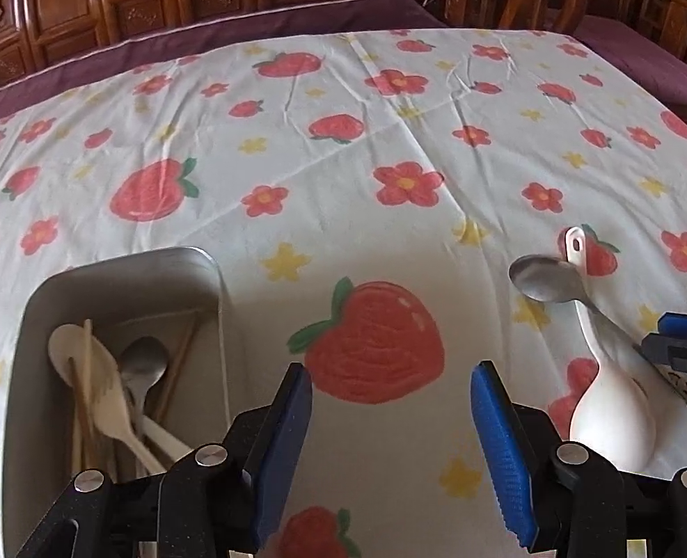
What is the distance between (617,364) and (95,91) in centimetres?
64.0

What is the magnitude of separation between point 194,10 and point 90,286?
1.08 metres

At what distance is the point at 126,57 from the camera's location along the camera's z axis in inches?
32.78

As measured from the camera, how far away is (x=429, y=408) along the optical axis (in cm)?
21.1

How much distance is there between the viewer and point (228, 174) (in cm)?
33.5

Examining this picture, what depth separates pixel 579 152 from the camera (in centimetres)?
35.1

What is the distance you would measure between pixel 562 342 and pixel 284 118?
1.023 feet

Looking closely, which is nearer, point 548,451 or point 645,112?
point 548,451

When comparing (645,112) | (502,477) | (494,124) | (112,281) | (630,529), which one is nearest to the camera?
(630,529)

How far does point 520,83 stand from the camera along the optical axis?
442 millimetres

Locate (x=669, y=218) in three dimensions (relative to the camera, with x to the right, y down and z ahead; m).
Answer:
(0.285, -0.053, 0.295)

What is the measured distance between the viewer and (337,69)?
45.7cm

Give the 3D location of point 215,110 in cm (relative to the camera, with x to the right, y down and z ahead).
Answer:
(-13.6, -17.2, 40.6)

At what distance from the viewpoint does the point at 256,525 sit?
68mm

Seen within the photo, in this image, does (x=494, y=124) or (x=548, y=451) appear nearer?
(x=548, y=451)

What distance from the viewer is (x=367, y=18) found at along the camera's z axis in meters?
0.88

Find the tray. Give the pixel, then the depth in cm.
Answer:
[115, 280], 21.8 cm

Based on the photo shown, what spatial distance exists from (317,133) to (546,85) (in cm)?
29.8
